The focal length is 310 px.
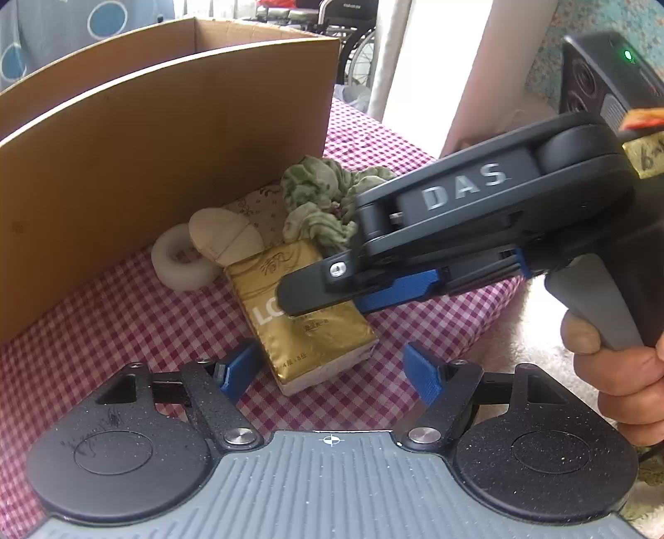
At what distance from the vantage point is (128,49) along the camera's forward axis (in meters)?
0.234

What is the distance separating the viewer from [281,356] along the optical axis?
116mm

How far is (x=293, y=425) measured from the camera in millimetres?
130

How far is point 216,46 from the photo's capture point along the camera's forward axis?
10.80 inches

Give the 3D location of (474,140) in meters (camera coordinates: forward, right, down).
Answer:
(0.939, 0.494, -0.462)

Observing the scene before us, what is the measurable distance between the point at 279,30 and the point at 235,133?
130 mm

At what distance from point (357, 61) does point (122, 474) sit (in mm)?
1306

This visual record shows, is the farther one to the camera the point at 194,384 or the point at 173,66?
the point at 173,66

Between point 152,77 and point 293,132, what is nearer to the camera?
point 152,77

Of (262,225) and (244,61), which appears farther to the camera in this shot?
(262,225)

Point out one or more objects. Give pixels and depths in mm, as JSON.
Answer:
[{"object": "gold tissue pack", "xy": [308, 319], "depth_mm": 125}, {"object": "green scrunchie", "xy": [324, 194], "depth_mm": 180}, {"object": "cardboard box", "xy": [165, 157], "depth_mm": 143}, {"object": "white tape roll", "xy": [179, 261], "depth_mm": 166}, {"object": "wheelchair", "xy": [353, 37], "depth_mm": 924}]

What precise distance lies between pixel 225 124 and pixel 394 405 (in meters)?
0.178

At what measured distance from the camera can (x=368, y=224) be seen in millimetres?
77

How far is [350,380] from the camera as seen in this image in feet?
0.486

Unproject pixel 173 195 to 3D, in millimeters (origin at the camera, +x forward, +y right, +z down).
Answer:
(164, -95, -46)

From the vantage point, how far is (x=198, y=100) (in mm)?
134

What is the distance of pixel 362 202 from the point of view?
7.7cm

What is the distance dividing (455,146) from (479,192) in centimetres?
99.1
